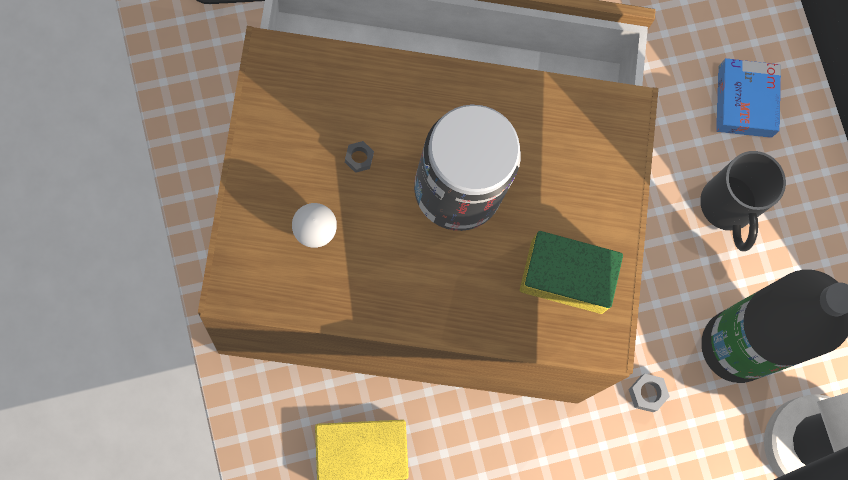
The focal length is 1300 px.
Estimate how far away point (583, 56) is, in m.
1.458
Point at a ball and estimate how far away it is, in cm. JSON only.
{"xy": [314, 225], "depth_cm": 122.7}
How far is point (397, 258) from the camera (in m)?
1.270
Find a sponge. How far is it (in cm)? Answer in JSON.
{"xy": [362, 450], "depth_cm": 144.7}
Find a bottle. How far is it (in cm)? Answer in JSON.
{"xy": [777, 327], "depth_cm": 130.3}
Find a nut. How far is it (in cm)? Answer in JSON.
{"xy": [657, 386], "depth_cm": 150.8}
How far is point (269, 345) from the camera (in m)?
1.370
